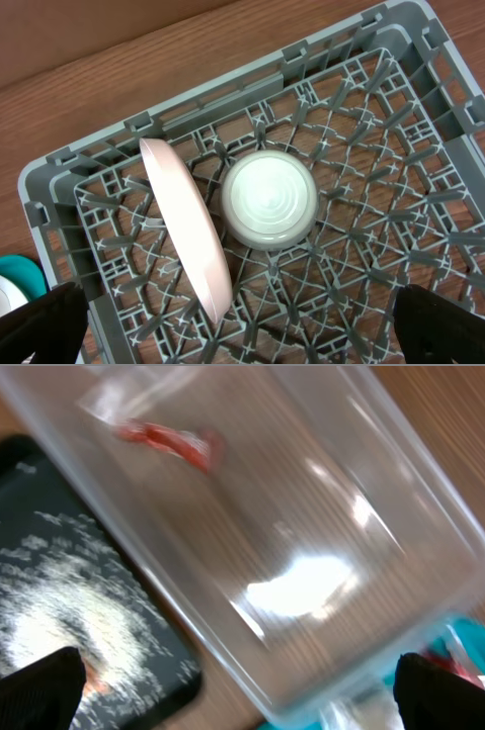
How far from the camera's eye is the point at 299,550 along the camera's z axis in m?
0.306

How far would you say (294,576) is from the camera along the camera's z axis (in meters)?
0.307

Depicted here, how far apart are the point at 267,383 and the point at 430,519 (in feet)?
0.639

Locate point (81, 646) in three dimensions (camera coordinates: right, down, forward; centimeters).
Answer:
(-15.2, 9.3, 30.5)

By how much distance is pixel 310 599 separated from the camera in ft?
1.013

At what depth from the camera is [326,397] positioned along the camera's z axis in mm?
298

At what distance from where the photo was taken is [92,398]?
29.7cm

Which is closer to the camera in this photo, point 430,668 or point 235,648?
point 430,668

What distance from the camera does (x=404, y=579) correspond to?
1.009 feet

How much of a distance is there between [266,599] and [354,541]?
0.099 meters

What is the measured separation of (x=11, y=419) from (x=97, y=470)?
0.305 ft

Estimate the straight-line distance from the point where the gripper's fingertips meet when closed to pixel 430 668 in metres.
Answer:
0.050

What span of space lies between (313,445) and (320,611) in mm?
154

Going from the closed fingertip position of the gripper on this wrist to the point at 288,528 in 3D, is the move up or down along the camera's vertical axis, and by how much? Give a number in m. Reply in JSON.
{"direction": "up", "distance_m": 0.052}

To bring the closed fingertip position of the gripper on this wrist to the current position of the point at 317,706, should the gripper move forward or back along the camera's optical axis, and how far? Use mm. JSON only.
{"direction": "forward", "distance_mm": 121}

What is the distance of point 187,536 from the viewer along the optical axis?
305 mm

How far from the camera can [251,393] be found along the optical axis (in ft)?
0.977

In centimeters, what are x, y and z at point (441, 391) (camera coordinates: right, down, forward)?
(18.2, -14.4, 29.8)

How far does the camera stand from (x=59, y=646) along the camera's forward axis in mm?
305

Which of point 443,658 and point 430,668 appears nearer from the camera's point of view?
point 430,668

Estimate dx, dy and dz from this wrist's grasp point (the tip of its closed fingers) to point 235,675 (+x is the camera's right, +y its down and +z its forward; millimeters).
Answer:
(-3, 49, 117)

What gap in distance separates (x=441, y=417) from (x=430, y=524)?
0.320ft

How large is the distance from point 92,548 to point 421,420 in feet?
1.066

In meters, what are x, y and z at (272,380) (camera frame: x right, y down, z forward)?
(0.027, -0.152, 0.297)

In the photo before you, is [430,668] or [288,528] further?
[288,528]
